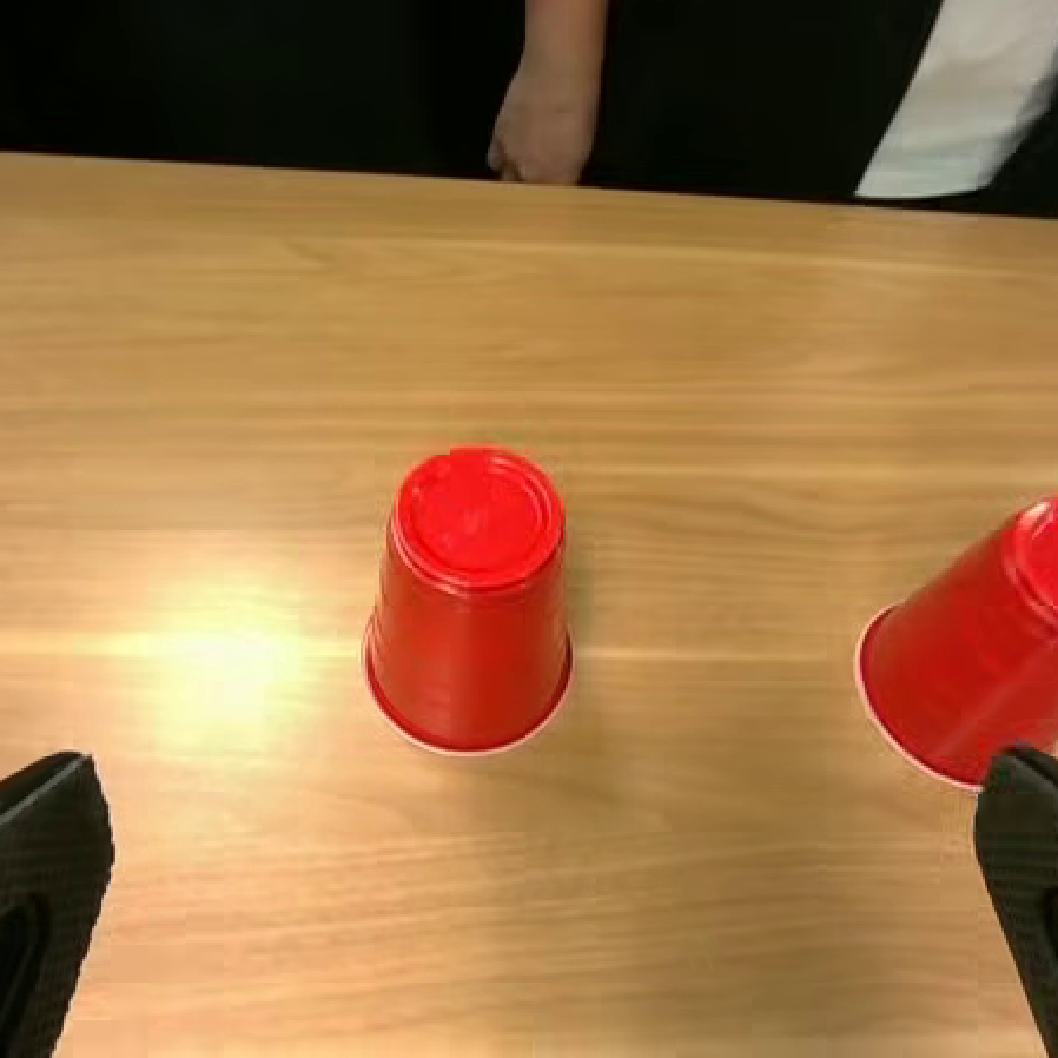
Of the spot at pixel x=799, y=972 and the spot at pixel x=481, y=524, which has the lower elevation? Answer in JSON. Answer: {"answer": "spot at pixel x=799, y=972"}
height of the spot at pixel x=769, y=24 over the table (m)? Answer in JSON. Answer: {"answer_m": 0.096}
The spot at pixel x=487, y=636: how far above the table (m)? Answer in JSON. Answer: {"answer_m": 0.083}
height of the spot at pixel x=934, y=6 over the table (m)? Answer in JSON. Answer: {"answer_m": 0.124}
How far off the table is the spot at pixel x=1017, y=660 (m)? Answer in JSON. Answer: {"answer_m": 0.081}
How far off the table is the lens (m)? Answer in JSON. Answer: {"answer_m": 0.384}
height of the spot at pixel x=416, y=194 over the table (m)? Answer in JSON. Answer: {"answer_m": 0.000}
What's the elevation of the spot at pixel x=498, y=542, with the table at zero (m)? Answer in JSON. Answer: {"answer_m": 0.111}
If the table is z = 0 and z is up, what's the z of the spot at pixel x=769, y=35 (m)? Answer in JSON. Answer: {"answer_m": 0.088}
